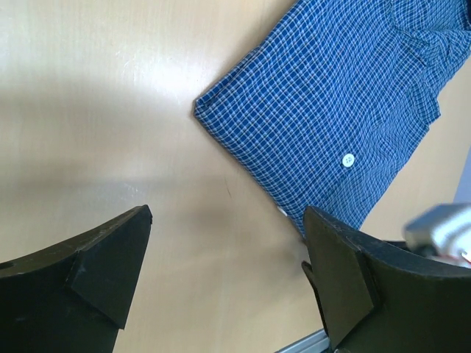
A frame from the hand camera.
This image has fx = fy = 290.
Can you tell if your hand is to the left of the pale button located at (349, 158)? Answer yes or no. Yes.
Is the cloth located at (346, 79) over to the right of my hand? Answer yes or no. Yes.
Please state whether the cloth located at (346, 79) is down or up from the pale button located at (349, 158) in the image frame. Up.
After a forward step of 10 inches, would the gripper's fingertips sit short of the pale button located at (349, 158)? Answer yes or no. No.
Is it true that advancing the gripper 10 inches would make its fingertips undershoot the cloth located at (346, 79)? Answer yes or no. No.
